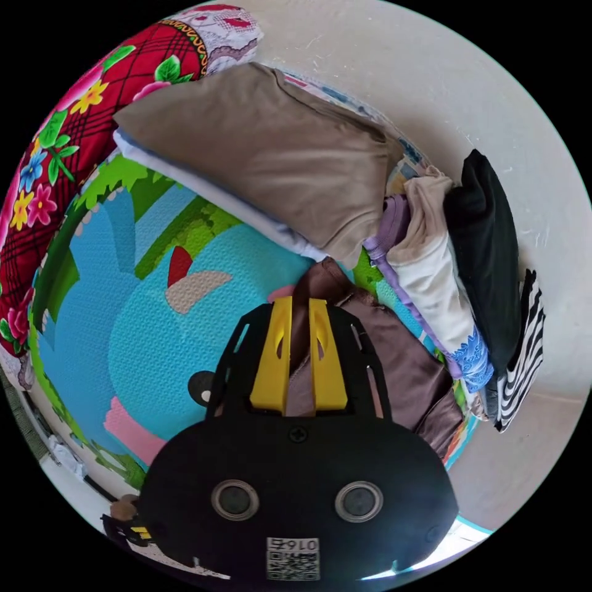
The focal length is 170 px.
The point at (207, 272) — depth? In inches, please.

Looks like 9.3 inches.

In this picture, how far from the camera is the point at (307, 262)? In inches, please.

Close to 10.8 inches.

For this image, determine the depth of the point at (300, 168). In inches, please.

Roughly 8.2 inches.

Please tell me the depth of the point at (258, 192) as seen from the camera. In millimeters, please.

203 millimeters, roughly.

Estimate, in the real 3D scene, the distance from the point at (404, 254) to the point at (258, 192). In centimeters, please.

Close to 21.9 centimeters.

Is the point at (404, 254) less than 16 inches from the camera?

Yes.

